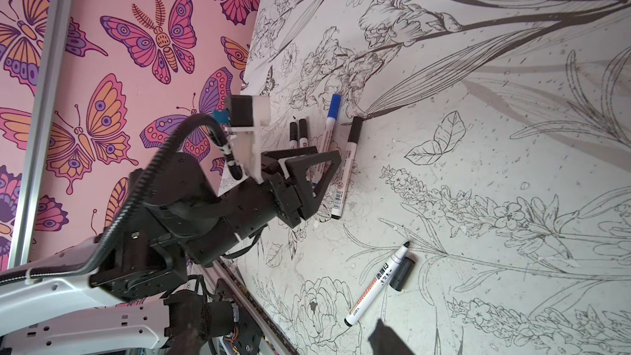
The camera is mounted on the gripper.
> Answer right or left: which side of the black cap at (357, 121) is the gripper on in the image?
left
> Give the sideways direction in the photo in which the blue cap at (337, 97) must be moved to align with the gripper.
left
